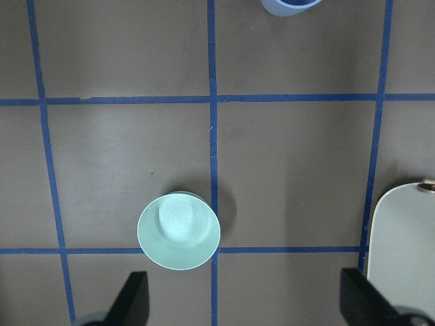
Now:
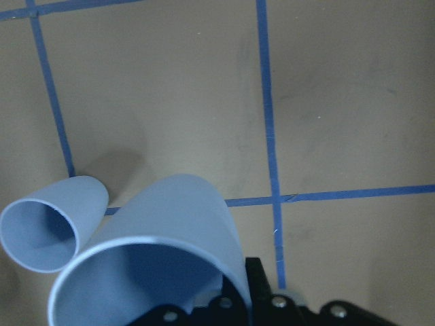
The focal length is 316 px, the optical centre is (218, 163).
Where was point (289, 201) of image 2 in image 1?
[223, 101]
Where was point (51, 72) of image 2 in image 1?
out of view
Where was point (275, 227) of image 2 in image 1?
[211, 125]
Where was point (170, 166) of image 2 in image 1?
[125, 61]
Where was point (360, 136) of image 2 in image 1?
[282, 47]
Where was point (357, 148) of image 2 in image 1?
[280, 57]
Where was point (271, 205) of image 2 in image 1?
[209, 104]
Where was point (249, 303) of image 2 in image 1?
on the gripper
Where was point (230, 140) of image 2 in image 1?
[177, 42]
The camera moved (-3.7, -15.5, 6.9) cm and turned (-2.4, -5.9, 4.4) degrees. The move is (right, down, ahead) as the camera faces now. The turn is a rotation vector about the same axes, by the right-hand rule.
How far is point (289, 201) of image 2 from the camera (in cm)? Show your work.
Match in image 1: (223, 101)
Lens distortion: small
With the camera's turn undone = (223, 101) rotated by (2.4, 5.9, -4.4) degrees = (251, 85)
Shift in y = 85 - 201 = -116 px
Pixels from centre = 85 - 163 = -78 px
Depth = (focal length * move down - pixels from centre * move ahead) / shift = (316 * (-15.5) - (-78) * 6.9) / (-116) = (-4898 - (-538.2)) / (-116) = -4359.8 / (-116) = 37.6 cm
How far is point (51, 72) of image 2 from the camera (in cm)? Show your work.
Match in image 1: out of view, so can't triangulate
Estimated depth: about 35.5 cm
